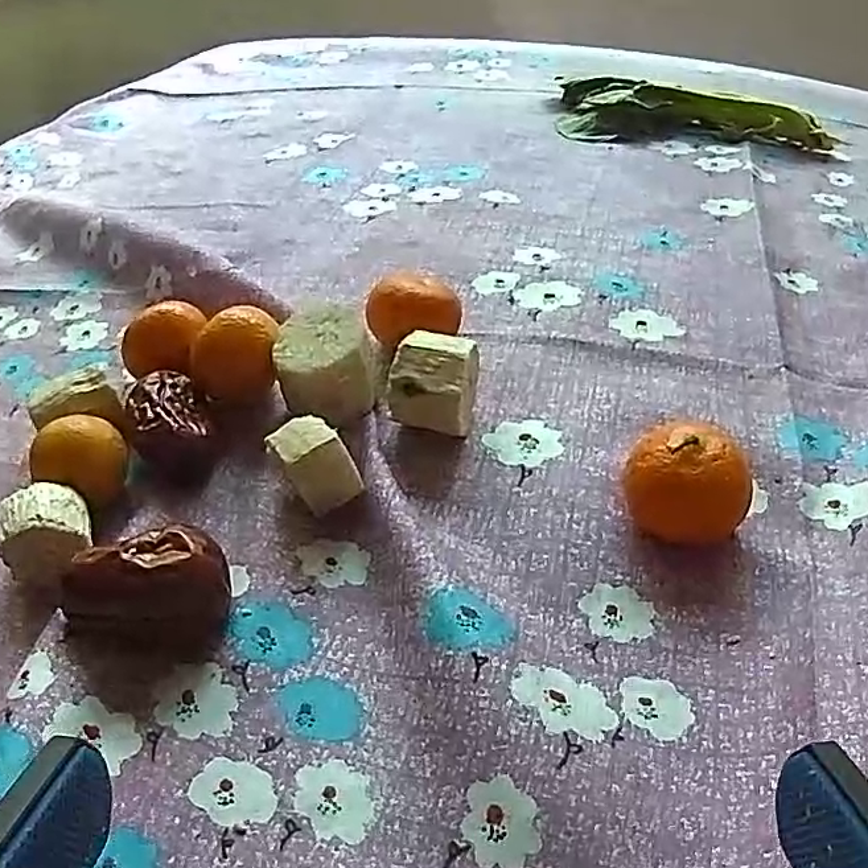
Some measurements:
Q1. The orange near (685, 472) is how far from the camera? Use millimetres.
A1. 210 mm

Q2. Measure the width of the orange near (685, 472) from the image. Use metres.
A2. 0.036 m

